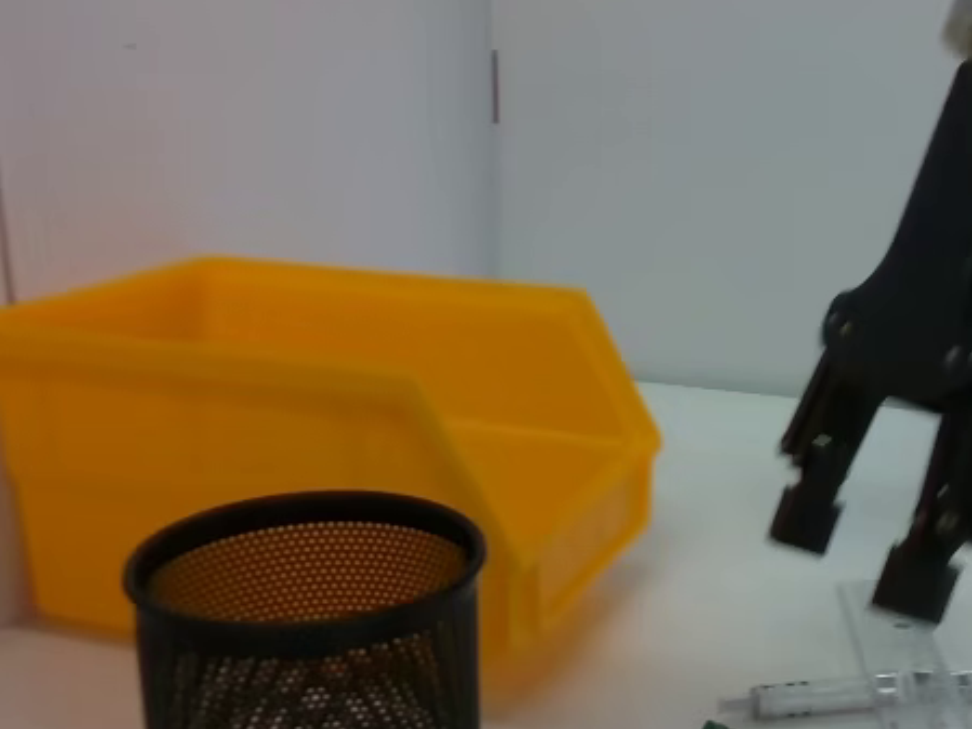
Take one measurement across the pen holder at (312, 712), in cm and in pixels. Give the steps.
Actual size ~ 7.5 cm
Opposite edges: (146, 720), (479, 720)
Size in the image = 479 - 146 = 333 px
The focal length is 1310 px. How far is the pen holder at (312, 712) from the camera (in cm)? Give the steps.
Distance = focal length * actual size / size in the image = 1310 * 7.5 / 333 = 29.5 cm
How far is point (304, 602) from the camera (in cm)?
35.8
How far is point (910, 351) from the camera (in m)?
0.357
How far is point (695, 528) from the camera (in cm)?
61.2
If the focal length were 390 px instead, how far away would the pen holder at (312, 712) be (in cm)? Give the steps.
Distance = focal length * actual size / size in the image = 390 * 7.5 / 333 = 8.8 cm
